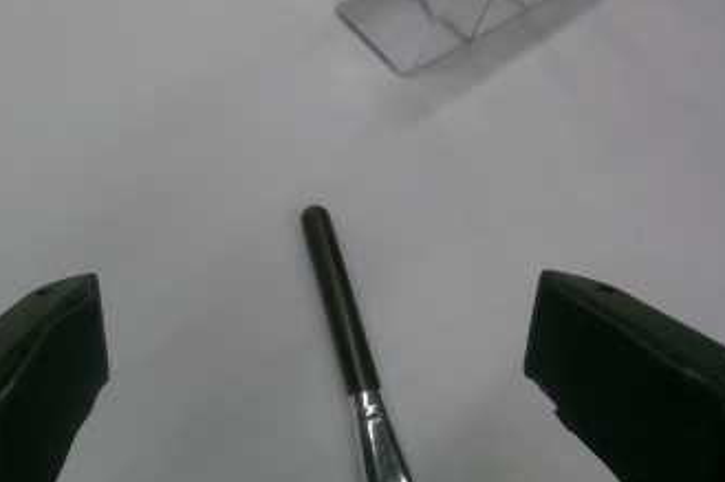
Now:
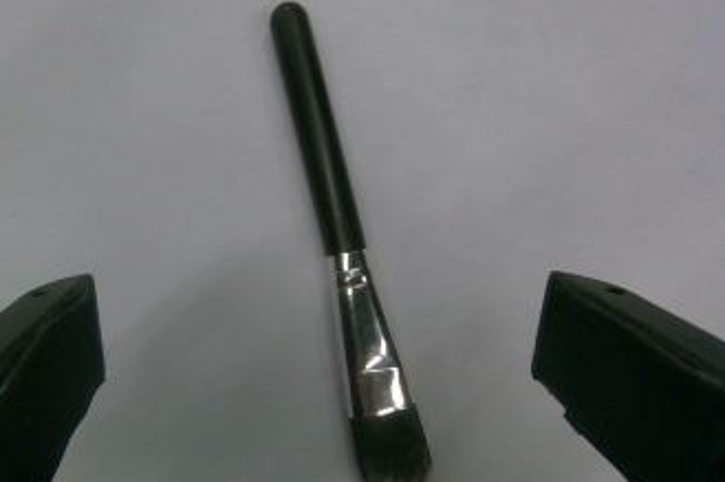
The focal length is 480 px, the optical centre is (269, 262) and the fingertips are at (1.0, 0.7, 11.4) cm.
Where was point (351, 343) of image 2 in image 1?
[373, 472]
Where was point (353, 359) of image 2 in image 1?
out of view
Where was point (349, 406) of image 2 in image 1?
out of view
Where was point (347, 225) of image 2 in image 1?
[364, 366]
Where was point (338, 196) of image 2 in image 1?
[355, 345]
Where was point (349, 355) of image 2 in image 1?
out of view
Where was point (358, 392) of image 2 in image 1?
out of view
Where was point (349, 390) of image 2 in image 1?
out of view
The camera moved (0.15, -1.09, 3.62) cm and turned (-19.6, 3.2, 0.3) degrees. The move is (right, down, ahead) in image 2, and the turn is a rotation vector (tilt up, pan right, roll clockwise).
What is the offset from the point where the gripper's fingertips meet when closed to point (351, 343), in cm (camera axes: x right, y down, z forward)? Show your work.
In image 1: (373, 472)
Lens distortion: small
Without the rotation = (373, 472) rotated by (19.6, -3.2, -0.3) degrees = (338, 294)
Shift in y = 294 − 343 = -49 px
Pixels from centre = 294 − 262 = 32 px
Depth = (focal length × move down − pixels from centre × move ahead) / shift = (480 × (-1.09) − 32 × 3.62) / (-49) = (-523.2 − 115.84) / (-49) = -639.04 / (-49) = 13.0 cm
Right of the camera = (x − centre x) × depth / focal length = (351 − 269) × 13.0 / 480 = 2.2 cm
Down from the camera = (y − centre y) × depth / focal length = (343 − 262) × 13.0 / 480 = 2.2 cm
Offset = (right, down, depth) − fingertips = (2.2, 2.2, 13.0) − (1.0, 0.7, 11.4) = (1.2, 1.5, 1.6) cm
Would the fingertips close on that exact spot? no
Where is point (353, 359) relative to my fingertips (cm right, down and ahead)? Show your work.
In image 1: out of view, so can't triangulate
Depth ≈ 13.4 cm
Right of the camera = (x − centre x) × depth / focal length = (353 − 269) × 13.4 / 480 = 2.3 cm
Down from the camera = (y − centre y) × depth / focal length = (359 − 262) × 13.4 / 480 = 2.7 cm
Offset = (right, down, depth) − fingertips = (2.3, 2.7, 13.4) − (1.0, 0.7, 11.4) = (1.3, 2.0, 2.0) cm
Would the fingertips close on that exact spot? no
